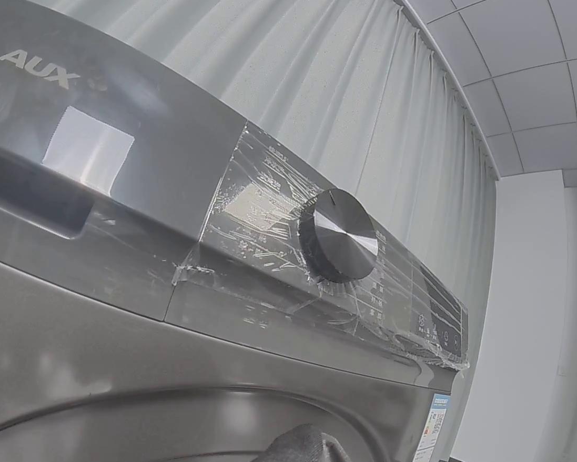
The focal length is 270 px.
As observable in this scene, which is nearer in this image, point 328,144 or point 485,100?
point 328,144

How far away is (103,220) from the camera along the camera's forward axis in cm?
10.5

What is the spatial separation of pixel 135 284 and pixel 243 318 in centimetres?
5.7

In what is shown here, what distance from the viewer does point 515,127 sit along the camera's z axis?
2007mm

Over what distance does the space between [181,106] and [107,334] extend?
4.63 inches

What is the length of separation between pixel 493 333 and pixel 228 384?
8.576ft

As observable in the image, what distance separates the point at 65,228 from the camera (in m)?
0.10

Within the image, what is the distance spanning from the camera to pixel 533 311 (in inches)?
67.63

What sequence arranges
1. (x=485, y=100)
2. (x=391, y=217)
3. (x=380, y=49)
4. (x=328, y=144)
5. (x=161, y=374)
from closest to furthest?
(x=161, y=374), (x=328, y=144), (x=391, y=217), (x=380, y=49), (x=485, y=100)

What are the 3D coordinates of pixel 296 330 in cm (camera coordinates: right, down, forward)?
(0.4, 5.9, 15.5)

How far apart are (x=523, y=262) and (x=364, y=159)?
2.10 m

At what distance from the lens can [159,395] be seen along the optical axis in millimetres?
113

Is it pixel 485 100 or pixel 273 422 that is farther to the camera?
pixel 485 100

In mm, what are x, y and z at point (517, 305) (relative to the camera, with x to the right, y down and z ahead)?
(1992, 554, 1836)

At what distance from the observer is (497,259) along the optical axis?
2171 millimetres

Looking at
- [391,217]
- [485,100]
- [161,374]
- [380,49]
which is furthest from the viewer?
[485,100]

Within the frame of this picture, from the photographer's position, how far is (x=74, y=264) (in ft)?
0.32

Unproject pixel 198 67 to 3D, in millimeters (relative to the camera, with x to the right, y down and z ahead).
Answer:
(-252, -470, 719)

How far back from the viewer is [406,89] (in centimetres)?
143.0

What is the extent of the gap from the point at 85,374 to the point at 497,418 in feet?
8.59

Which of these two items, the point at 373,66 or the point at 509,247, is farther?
the point at 509,247

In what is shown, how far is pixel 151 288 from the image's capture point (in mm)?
114

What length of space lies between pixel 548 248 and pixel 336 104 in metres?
2.38
